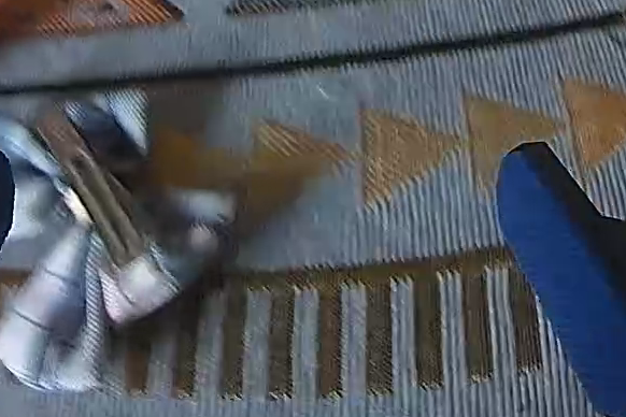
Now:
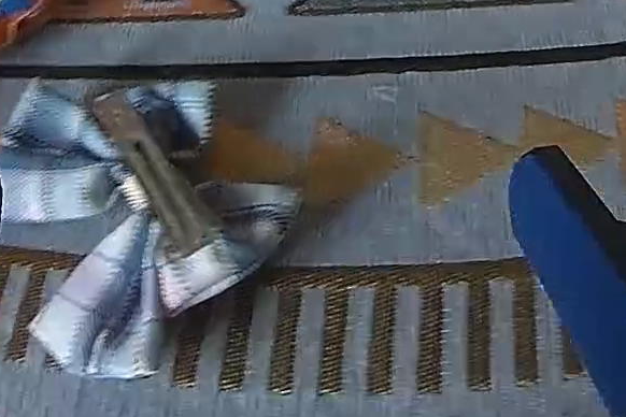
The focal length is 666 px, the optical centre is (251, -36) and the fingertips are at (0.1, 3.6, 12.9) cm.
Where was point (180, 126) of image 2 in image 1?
[120, 138]
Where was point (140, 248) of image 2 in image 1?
[83, 262]
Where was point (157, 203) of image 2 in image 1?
[97, 217]
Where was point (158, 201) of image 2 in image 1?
[98, 215]
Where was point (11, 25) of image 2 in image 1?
out of view
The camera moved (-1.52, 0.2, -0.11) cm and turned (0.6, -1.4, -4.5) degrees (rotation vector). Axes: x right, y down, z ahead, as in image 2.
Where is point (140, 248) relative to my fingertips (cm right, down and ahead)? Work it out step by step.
Same point in image 1: (83, 262)
Lens distortion: too large to triangulate
Depth by eye ≈ 13.9 cm
Right of the camera ≈ -2.5 cm
Down from the camera ≈ 6.4 cm
Offset = (right, down, depth) - fingertips = (-2.5, 6.4, 13.9) - (0.1, 3.6, 12.9) = (-2.6, 2.8, 1.0) cm
Between the fingers? no
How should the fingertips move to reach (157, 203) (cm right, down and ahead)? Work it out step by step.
Same point in image 1: (97, 217)
Lens distortion: too large to triangulate
Depth by eye ≈ 14.4 cm
Right of the camera ≈ -2.1 cm
Down from the camera ≈ 5.5 cm
Offset = (right, down, depth) - fingertips = (-2.1, 5.5, 14.4) - (0.1, 3.6, 12.9) = (-2.2, 1.9, 1.5) cm
Between the fingers? no
